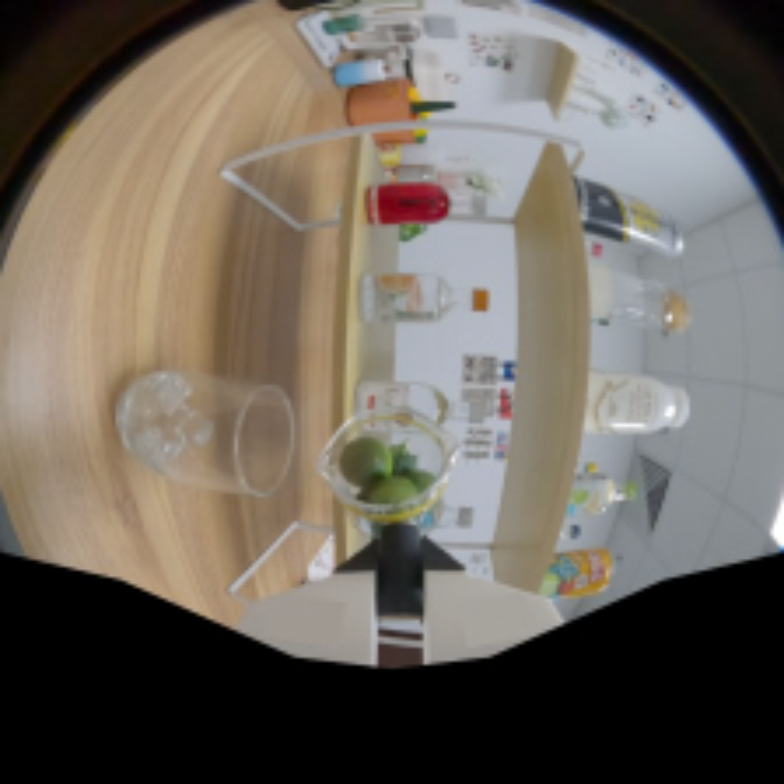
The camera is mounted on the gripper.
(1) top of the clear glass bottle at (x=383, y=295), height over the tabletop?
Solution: 25.0 centimeters.
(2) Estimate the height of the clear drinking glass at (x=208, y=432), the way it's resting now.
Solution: 13.5 centimeters.
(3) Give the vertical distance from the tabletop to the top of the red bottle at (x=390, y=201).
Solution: 21.9 centimeters.
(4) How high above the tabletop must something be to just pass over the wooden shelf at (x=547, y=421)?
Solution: 32.1 centimeters.
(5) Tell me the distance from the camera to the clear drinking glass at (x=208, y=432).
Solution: 12.8 centimeters.
